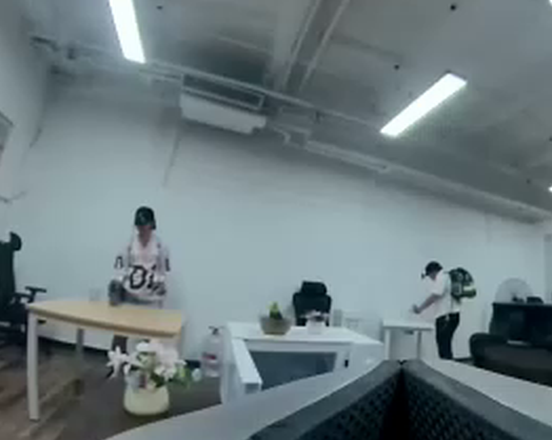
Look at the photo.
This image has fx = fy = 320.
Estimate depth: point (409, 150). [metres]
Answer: 4.500 metres
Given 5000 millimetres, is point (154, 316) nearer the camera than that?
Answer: yes
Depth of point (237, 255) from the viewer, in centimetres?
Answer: 401.0 centimetres
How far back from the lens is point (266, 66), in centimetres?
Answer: 363.9 centimetres
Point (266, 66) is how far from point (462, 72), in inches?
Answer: 90.9 inches
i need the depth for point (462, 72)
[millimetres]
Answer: 2975 millimetres
